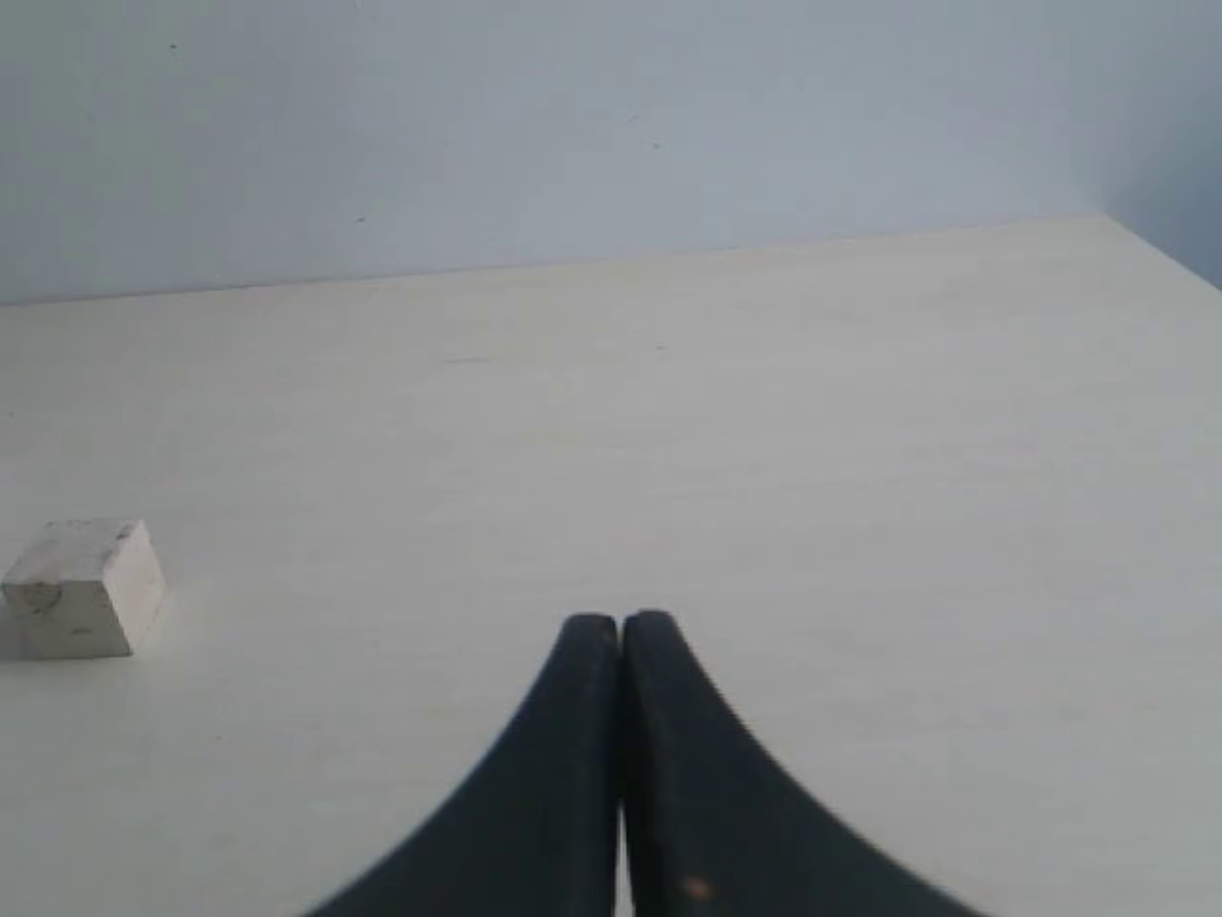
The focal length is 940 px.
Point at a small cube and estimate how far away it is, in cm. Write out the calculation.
Location: (83, 587)
Opposite edges: (80, 520), (85, 657)
Span in the image = sqrt((85 - 80)^2 + (657 - 520)^2) = 137 px
Actual span: about 5.6 cm
Depth = focal length * actual span / span in the image = 940 * 5.6 / 137 = 38.4 cm
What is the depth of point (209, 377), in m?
0.564
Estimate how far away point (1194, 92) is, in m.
0.646
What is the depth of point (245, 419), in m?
0.520
